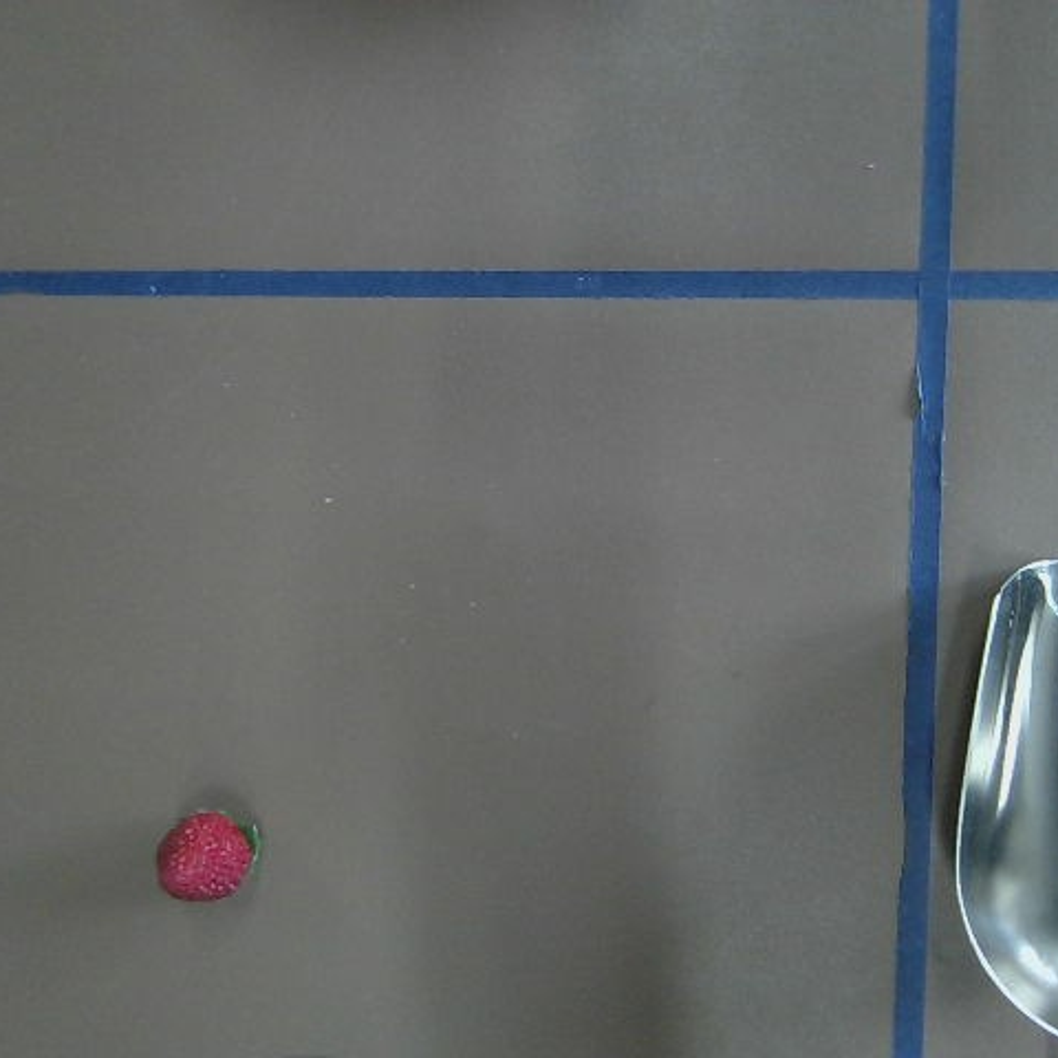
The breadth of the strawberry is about 3 cm.
